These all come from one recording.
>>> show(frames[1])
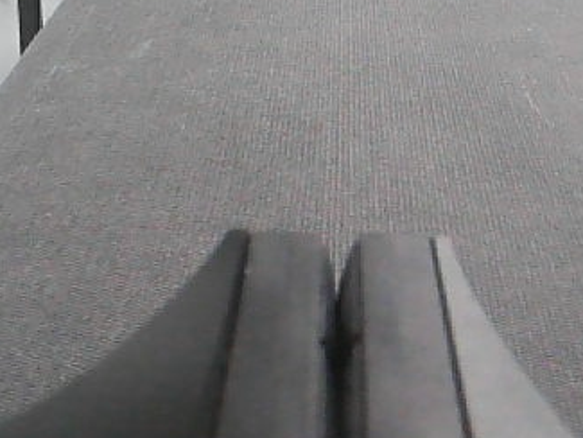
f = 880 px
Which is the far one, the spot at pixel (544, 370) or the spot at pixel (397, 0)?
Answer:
The farther one is the spot at pixel (397, 0).
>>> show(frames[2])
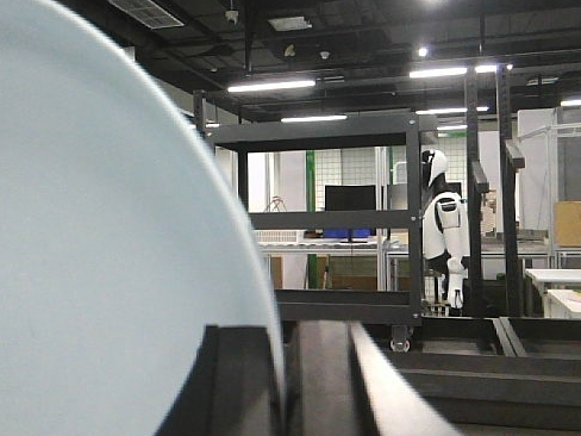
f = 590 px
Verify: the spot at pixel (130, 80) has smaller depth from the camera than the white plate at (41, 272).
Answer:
Yes
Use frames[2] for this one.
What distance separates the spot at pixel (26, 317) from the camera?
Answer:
153 mm.
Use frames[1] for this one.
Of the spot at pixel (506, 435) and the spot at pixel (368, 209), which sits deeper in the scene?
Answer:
The spot at pixel (368, 209) is the more distant one.
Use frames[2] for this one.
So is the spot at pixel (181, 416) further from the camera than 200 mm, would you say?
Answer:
No
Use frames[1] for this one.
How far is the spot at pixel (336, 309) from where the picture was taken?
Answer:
The depth is 104 mm.
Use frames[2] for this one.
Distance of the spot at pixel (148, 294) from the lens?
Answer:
Somewhere near 143 mm.
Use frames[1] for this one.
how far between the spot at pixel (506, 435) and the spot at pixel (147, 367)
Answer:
Best guess: 34 mm.
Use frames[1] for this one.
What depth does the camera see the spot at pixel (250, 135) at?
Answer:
About 378 mm from the camera.
